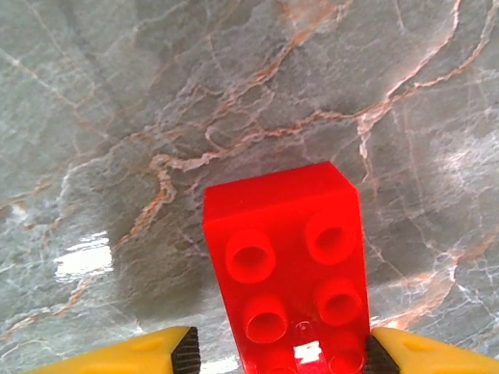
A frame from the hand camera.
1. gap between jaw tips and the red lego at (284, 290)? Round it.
Distance is 2 cm.
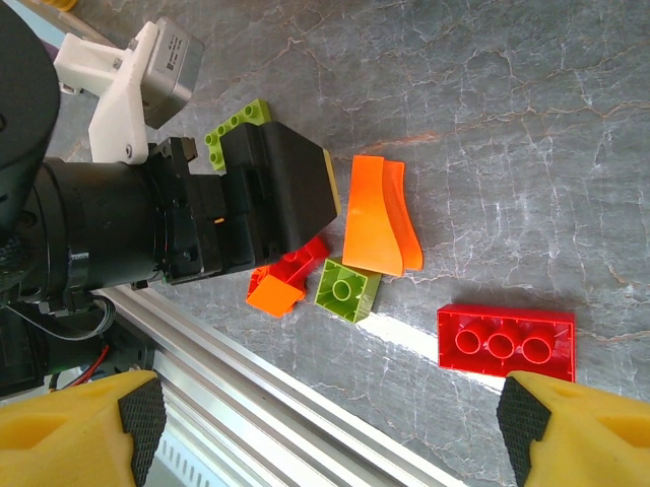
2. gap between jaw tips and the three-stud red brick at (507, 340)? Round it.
Distance is 14 cm.
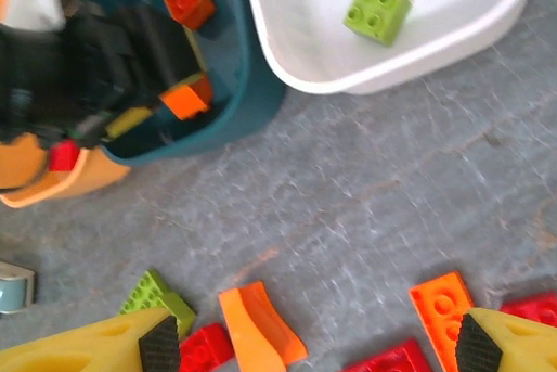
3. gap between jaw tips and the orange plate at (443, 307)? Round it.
Distance is 19 cm.
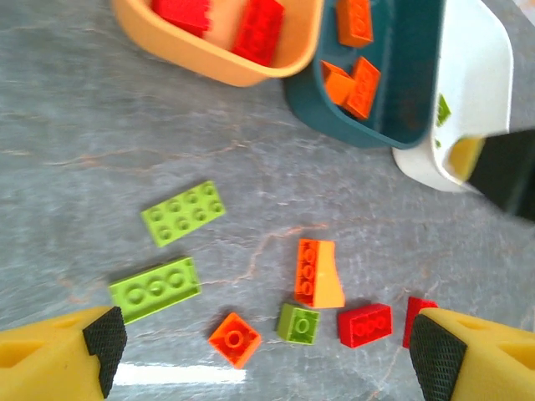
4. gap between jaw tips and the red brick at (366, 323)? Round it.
Distance is 30 cm.
